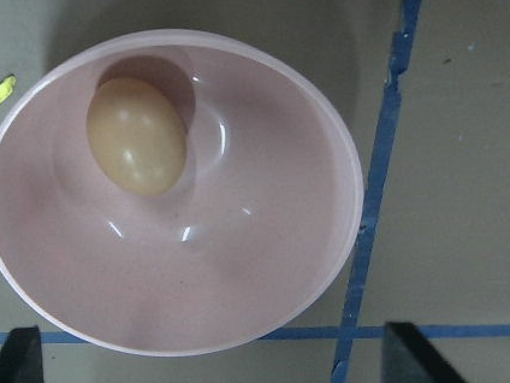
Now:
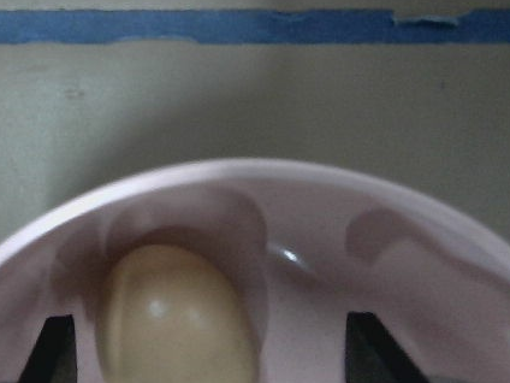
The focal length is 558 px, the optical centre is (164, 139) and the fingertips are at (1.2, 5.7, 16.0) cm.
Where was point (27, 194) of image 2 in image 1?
[34, 46]
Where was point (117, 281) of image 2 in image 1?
[98, 101]
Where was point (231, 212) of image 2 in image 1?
[168, 56]
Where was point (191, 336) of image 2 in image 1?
[143, 129]
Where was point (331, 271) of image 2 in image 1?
[231, 89]
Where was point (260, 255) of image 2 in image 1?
[187, 82]
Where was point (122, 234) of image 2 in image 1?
[101, 73]
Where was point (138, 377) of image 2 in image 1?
[114, 153]
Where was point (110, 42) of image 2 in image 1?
out of view
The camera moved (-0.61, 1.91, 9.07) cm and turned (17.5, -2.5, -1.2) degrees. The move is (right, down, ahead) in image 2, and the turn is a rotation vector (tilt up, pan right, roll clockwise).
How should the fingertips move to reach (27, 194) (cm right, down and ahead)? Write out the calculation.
Same point in image 1: (34, 46)
Lens distortion: small
With the camera's turn undone = (34, 46) rotated by (-17.5, 2.5, 1.2) degrees = (60, 215)
Disparity in x = 60 − 27 = 33 px
Pixels from centre = 60 − 164 = -104 px
Depth = (focal length × move right − pixels from centre × move ahead) / disparity = (558 × (-0.61) − (-104) × 9.07) / 33 = (-340.38 − (-943.28)) / 33 = 602.9 / 33 = 18.3 cm
Right of the camera = (x − centre x) × depth / focal length = (27 − 164) × 18.3 / 558 = -4.5 cm
Down from the camera = (y − centre y) × depth / focal length = (194 − 139) × 18.3 / 558 = 1.8 cm
From the fingertips = (right, down, depth) − fingertips = (-4.5, 1.8, 18.3) − (1.2, 5.7, 16.0) = (-5.7, -3.9, 2.3) cm
Between the fingers? no
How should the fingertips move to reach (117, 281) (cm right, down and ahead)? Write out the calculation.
Same point in image 1: (98, 101)
Lens distortion: small
With the camera's turn undone = (98, 101) rotated by (-17.5, 2.5, 1.2) degrees = (120, 273)
Disparity in y = 273 − 281 = -8 px, too small to triangulate
Depth ≈ 15.4 cm
Right of the camera = (x − centre x) × depth / focal length = (117 − 164) × 15.4 / 558 = -1.3 cm
Down from the camera = (y − centre y) × depth / focal length = (281 − 139) × 15.4 / 558 = 3.9 cm
From the fingertips = (right, down, depth) − fingertips = (-1.3, 3.9, 15.4) − (1.2, 5.7, 16.0) = (-2.5, -1.8, -0.6) cm
Between the fingers? no
